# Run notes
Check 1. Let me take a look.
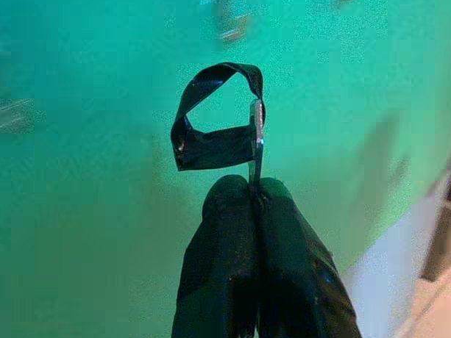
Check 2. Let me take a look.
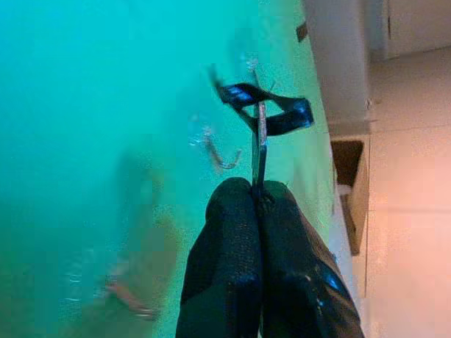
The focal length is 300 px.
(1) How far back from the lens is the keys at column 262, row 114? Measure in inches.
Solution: Roughly 4 inches.
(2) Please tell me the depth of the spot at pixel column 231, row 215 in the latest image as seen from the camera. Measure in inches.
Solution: Roughly 3 inches.
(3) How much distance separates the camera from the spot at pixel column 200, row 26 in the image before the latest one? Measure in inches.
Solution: Roughly 5 inches.
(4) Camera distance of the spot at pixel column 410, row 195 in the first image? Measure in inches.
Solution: Roughly 15 inches.
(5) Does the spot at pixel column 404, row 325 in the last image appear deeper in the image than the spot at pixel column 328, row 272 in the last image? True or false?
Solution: True.
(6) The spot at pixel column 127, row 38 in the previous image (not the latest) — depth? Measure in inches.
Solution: Roughly 4 inches.
